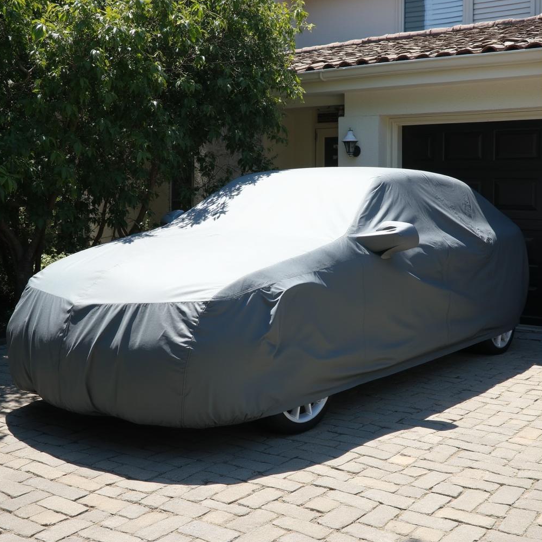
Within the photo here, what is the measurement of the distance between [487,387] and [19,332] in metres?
3.67

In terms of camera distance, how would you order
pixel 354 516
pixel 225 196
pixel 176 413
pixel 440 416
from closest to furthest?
pixel 354 516 → pixel 176 413 → pixel 440 416 → pixel 225 196

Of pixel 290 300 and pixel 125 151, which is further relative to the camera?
pixel 125 151

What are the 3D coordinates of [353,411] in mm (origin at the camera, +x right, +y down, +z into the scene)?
(592, 1013, 5332)

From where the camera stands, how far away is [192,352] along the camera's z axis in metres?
4.21

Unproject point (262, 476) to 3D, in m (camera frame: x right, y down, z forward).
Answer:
(-0.05, 1.15, 4.12)

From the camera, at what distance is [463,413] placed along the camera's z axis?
5.33m

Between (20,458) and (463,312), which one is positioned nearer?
(20,458)

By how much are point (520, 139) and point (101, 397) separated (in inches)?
255

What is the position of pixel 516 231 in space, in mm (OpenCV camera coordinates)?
(2427, -390, 7321)

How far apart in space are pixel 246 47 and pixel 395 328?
4.57m

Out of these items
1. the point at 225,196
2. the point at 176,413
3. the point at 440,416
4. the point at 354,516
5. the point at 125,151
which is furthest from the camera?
the point at 125,151

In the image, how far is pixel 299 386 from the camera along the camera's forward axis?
4.56 m

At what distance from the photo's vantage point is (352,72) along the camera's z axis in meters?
9.32

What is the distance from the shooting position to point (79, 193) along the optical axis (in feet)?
25.7

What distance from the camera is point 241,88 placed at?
8470mm

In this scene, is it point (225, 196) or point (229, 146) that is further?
point (229, 146)

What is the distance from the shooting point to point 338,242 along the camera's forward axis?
5.04 m

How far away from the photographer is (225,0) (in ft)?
26.3

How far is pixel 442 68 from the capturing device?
8.65 m

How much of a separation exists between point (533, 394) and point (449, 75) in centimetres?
430

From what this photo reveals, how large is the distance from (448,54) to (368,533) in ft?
21.5

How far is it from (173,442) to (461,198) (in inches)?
140
